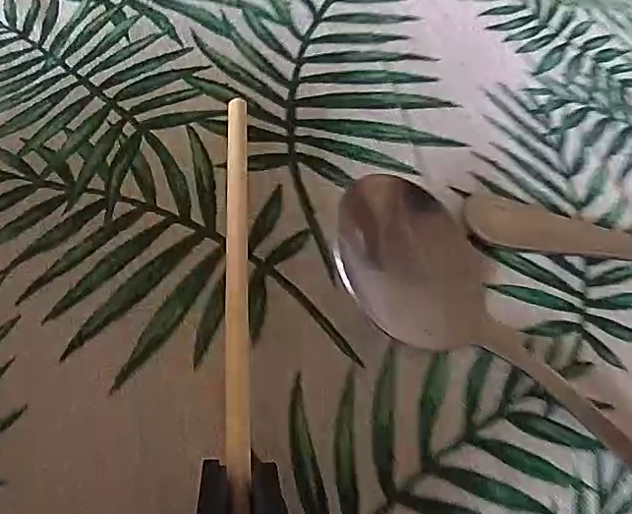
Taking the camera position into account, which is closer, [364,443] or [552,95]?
[364,443]

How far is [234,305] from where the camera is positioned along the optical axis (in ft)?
0.47

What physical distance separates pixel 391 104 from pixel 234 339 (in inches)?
4.02

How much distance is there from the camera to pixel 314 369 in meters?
0.15

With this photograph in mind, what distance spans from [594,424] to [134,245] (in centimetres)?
13.8

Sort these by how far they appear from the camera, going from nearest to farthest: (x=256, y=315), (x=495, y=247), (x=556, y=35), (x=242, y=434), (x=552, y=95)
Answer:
1. (x=242, y=434)
2. (x=256, y=315)
3. (x=495, y=247)
4. (x=552, y=95)
5. (x=556, y=35)

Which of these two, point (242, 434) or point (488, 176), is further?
point (488, 176)

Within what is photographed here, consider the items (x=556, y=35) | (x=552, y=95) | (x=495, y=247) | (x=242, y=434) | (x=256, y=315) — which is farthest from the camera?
(x=556, y=35)

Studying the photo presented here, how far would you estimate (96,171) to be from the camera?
163mm

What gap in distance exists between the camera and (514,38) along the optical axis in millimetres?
235

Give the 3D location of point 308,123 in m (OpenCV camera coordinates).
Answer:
(-0.002, -0.042, 0.186)

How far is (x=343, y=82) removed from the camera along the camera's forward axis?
0.20 metres

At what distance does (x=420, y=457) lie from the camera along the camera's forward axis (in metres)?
0.14

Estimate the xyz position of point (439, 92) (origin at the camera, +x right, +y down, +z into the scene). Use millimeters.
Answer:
(44, -58, 206)

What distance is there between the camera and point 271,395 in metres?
0.14

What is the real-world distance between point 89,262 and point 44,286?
0.044 ft

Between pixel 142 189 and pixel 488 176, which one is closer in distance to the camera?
pixel 142 189

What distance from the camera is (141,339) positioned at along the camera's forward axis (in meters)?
0.14

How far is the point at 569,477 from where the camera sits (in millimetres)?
147

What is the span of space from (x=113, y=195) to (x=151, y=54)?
59mm

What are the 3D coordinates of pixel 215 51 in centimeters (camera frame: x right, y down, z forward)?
(-3.2, -7.0, 19.5)

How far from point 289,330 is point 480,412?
0.05 metres

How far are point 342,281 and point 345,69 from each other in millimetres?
85
